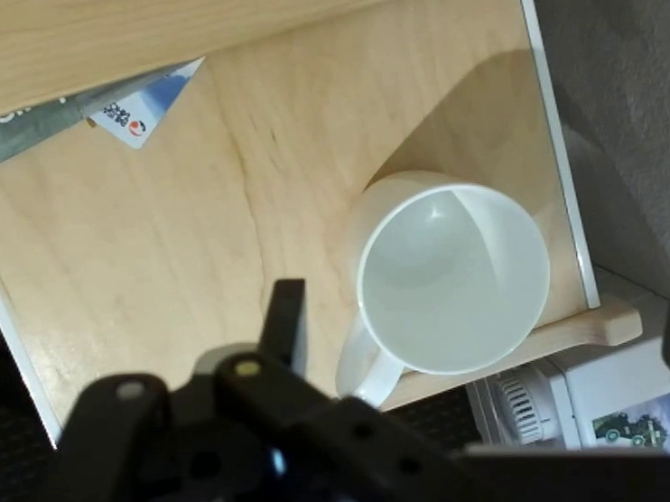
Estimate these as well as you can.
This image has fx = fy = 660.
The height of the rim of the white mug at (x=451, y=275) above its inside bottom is 88 mm.
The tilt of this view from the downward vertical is 16°.
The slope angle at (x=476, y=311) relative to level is 80°.
